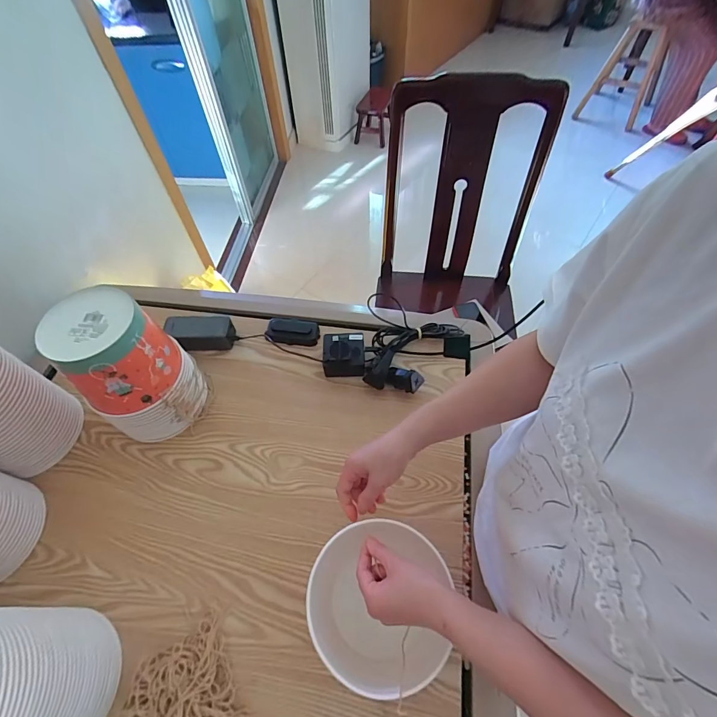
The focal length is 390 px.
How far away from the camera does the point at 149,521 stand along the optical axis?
1.957 ft

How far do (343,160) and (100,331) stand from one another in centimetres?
227.6

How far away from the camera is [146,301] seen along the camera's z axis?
83.5 centimetres

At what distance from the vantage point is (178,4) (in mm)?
1574

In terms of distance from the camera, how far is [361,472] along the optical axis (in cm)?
47.4

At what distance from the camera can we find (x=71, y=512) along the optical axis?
0.61m

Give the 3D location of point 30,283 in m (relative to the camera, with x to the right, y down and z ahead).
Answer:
(-1.153, -0.265, 1.303)

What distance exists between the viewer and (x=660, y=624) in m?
0.23

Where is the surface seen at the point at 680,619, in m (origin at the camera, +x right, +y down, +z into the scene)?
(0.176, 0.143, 0.222)

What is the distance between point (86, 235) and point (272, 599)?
133.4 cm

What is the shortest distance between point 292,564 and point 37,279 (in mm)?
1401

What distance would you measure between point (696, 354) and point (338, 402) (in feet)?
1.75

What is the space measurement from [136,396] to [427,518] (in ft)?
1.55

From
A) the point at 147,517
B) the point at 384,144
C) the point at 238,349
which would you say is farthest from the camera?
the point at 384,144

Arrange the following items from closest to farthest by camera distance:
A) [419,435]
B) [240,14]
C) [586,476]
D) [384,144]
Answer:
[586,476], [419,435], [240,14], [384,144]

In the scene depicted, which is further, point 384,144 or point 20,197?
point 384,144

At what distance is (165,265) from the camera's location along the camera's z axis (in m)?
1.43

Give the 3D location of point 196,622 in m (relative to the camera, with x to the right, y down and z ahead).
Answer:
(-0.224, 0.363, 0.526)

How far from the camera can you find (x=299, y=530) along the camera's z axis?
0.59 metres

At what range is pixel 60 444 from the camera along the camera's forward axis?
25.27 inches

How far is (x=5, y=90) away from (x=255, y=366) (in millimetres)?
999

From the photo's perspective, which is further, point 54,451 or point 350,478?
point 54,451

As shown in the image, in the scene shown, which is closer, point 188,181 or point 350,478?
point 350,478
